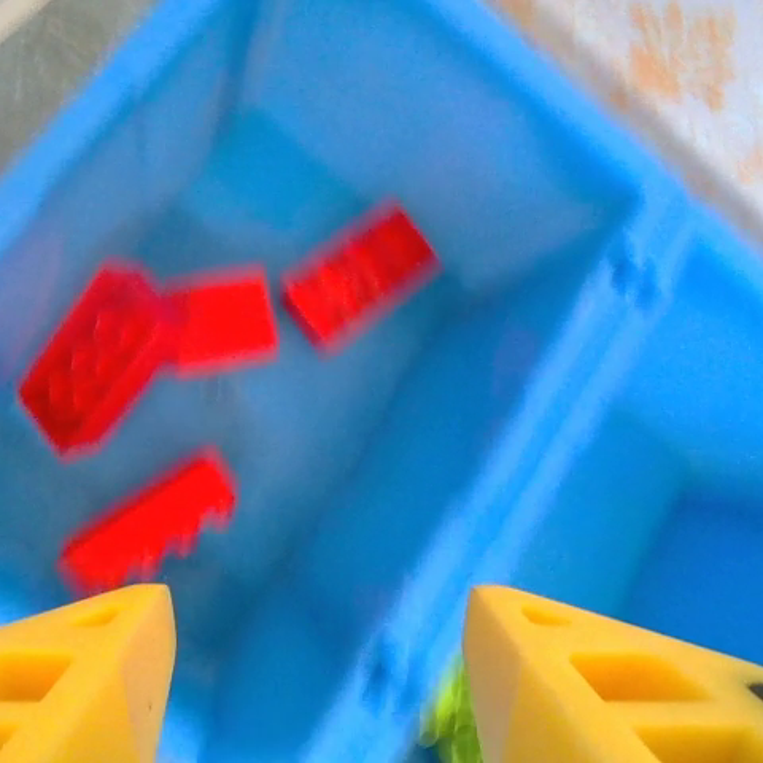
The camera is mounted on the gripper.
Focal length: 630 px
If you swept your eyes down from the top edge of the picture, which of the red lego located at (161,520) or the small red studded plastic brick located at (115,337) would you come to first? the small red studded plastic brick
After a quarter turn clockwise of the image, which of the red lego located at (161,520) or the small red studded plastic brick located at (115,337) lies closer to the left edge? the red lego
